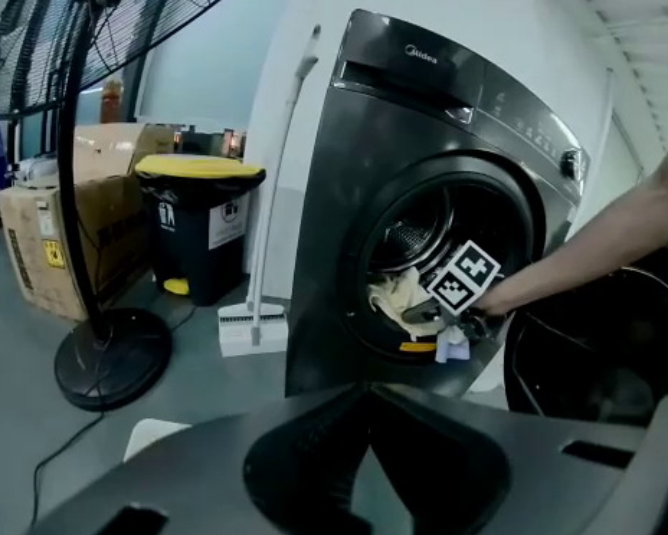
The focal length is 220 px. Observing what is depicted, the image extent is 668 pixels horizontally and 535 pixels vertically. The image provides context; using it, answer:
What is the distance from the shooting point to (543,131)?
23.8cm

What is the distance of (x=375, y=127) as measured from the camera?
0.26 metres

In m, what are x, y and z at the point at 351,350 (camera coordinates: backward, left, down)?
(-0.438, -0.035, 0.175)

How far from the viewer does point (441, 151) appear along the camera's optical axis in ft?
0.86

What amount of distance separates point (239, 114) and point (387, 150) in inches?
50.46

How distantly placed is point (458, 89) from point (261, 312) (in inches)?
31.71

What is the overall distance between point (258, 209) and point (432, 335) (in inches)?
34.77

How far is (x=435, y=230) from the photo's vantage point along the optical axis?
0.81 m

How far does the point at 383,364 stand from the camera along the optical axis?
0.47 m

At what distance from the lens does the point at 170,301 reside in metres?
0.83

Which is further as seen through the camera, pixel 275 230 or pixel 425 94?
pixel 275 230

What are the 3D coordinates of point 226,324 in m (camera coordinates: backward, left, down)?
(-0.703, 0.369, 0.190)

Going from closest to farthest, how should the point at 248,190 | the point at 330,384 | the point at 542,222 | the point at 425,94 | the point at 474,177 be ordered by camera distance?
the point at 425,94, the point at 474,177, the point at 542,222, the point at 330,384, the point at 248,190

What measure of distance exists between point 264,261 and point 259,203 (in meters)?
0.47

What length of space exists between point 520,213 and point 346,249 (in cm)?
34.8

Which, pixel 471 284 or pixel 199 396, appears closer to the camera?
pixel 471 284

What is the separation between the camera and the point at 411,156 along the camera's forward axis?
26.9 centimetres

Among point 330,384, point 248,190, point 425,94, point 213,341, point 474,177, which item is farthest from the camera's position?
point 248,190

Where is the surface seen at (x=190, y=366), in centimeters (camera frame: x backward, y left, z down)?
(-59.9, 46.0, 30.4)

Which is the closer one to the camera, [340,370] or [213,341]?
[340,370]

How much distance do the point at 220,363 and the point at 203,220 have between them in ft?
1.57

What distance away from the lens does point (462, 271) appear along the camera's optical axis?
0.925ft

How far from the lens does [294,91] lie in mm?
432
